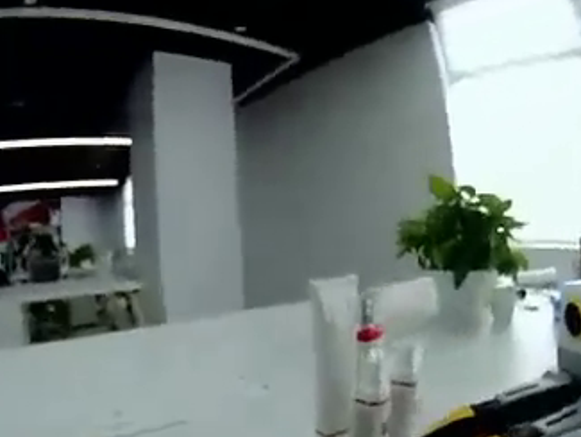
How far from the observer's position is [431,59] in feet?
7.95

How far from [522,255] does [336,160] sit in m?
2.24

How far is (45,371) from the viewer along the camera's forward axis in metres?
0.55

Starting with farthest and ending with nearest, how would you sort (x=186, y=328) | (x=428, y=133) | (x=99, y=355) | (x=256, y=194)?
(x=256, y=194) > (x=428, y=133) > (x=186, y=328) > (x=99, y=355)

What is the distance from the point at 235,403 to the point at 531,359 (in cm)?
52.4

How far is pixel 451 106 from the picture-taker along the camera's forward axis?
2364 millimetres

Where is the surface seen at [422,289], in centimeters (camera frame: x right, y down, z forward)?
(52.7, 26.1, 141.2)

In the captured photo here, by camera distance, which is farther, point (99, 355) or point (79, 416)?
point (99, 355)

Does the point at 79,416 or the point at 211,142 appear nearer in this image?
the point at 79,416

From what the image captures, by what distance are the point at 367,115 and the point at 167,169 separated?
158.0cm

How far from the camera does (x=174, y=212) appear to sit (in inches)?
106.80

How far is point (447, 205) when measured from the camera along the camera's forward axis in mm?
933

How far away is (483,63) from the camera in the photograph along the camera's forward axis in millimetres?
2155

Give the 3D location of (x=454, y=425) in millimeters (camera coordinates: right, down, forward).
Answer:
(107, 121, 194)

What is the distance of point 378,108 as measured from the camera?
109.24 inches

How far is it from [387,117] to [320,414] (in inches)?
104.87

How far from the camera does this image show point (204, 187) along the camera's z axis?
2.89 meters

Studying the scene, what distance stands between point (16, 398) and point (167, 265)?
2256 mm

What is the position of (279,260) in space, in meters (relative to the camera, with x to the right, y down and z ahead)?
(-0.099, 0.390, 3.507)

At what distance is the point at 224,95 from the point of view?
3088 mm

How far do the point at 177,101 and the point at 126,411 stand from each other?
108.89 inches

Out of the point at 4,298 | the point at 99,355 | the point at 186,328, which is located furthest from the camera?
the point at 4,298

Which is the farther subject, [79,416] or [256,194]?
[256,194]
